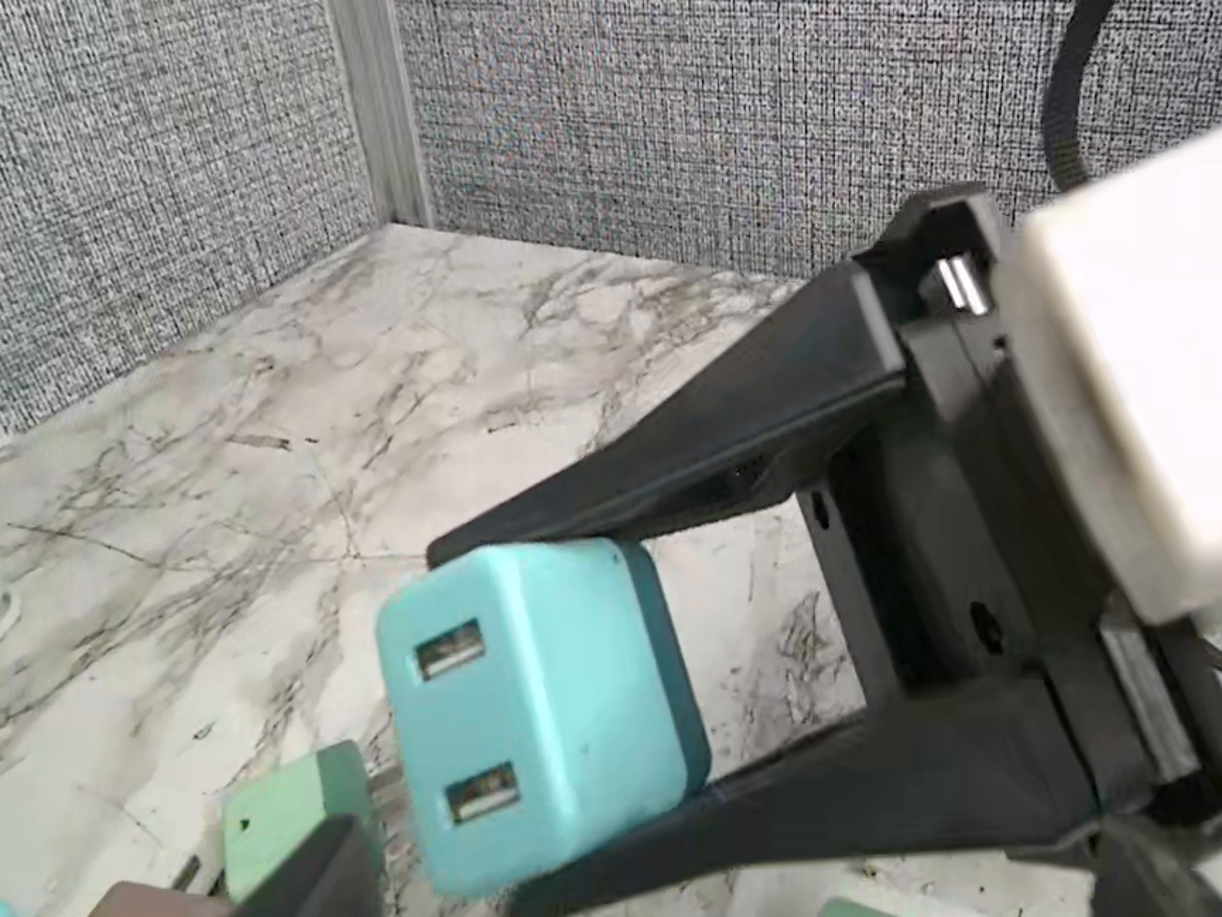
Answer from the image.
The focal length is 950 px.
Operator: Is the breadth of the teal plug at (555, 743) smaller than 2.4 centimetres? Format: JSON
Robot: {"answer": false}
